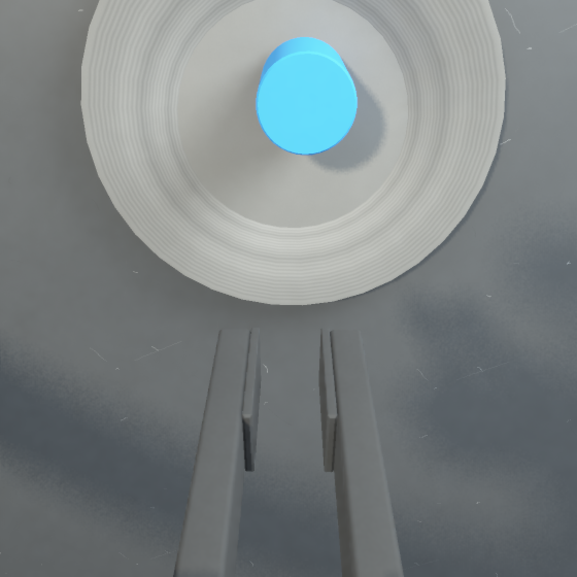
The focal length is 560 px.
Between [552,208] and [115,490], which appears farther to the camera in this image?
[115,490]

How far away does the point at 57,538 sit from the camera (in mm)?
478

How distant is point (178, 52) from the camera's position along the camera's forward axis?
0.274 metres

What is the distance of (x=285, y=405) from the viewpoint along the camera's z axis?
1.313 feet

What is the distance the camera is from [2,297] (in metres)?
0.354

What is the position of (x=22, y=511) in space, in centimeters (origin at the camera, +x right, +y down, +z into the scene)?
(-22.0, 18.4, 46.0)

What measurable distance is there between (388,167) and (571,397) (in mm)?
224

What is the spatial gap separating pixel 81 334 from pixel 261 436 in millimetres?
149

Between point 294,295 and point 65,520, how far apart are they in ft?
0.984

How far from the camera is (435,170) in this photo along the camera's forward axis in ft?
0.982

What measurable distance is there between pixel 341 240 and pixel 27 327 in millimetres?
213

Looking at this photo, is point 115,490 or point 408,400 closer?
point 408,400

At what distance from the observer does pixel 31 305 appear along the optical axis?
35.7 centimetres

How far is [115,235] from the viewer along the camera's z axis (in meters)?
0.332

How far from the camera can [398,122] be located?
29.3 cm

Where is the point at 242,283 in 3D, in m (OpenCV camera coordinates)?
(-0.027, -0.003, 0.331)

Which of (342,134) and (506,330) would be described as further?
(506,330)
